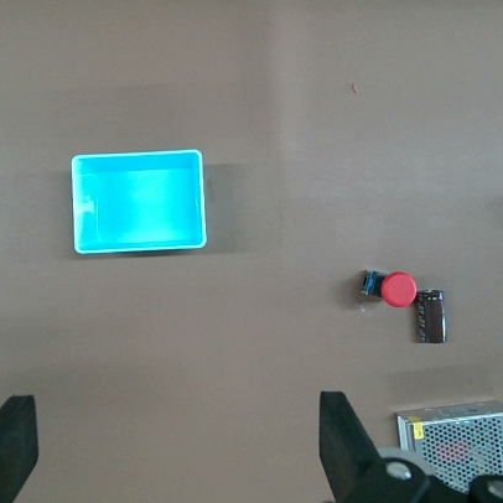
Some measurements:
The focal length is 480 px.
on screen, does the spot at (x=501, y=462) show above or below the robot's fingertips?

below

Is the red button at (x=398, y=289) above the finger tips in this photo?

yes

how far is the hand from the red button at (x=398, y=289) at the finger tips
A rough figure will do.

409 millimetres

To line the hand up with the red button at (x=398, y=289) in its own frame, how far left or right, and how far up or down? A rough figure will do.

211 millimetres to the right, then 39 millimetres down

